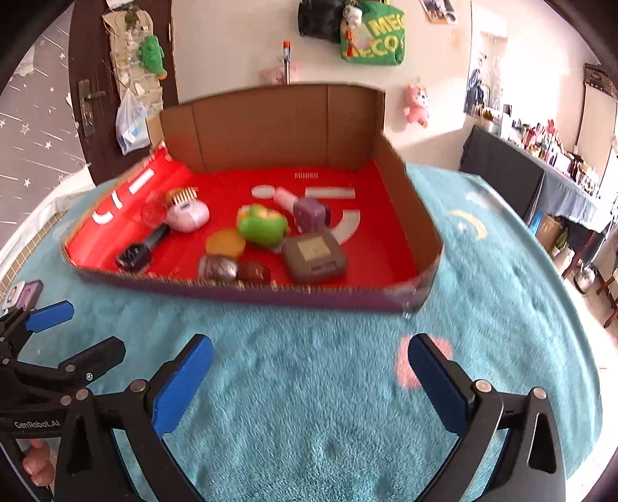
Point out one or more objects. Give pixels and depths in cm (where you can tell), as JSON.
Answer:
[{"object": "green toy", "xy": [259, 227], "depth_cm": 19.9}, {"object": "purple cube", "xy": [309, 211], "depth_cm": 21.0}, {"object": "glittery jar", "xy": [219, 267], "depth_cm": 17.3}, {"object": "brown square case", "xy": [314, 256], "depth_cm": 18.9}, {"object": "orange disc", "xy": [225, 243], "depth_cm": 20.3}, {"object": "green bag", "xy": [372, 37]}]

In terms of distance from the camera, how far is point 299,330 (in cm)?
16.7

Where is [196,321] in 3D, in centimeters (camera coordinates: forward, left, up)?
(17.0, 9.0, -4.2)

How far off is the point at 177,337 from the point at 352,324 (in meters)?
0.14

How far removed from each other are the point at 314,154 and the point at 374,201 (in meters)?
0.14

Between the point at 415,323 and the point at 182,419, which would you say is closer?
the point at 182,419

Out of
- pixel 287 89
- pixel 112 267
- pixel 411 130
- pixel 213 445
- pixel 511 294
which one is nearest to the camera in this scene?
pixel 213 445

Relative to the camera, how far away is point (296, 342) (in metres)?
0.16

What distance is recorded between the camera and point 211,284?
5.63 inches

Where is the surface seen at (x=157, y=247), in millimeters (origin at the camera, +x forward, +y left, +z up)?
(228, 173, 24)

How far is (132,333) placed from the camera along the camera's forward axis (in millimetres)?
157

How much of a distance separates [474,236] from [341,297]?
8.57 inches

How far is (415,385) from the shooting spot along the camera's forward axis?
0.438 feet

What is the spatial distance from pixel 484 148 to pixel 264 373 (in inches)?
60.66

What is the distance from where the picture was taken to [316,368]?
14.7 cm

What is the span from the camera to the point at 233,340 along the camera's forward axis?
16.0cm

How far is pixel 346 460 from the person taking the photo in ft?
0.34

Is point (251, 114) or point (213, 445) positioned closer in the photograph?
point (213, 445)
